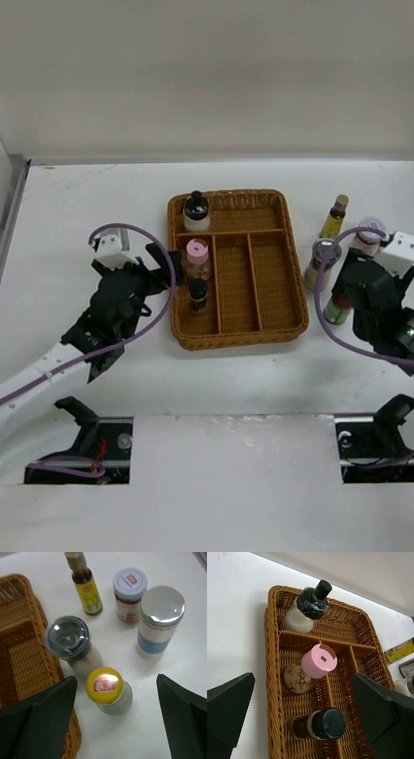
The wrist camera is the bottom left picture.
Q: How far is the wicker tray located at (9, 638) beyond where the jaws currently end, along the gripper axis (inches)? A rough figure will do. Write numbers in words.
A: Seven inches
Q: Which side would I find the wicker tray located at (9, 638) on relative to my fingers, left or right?
A: Left
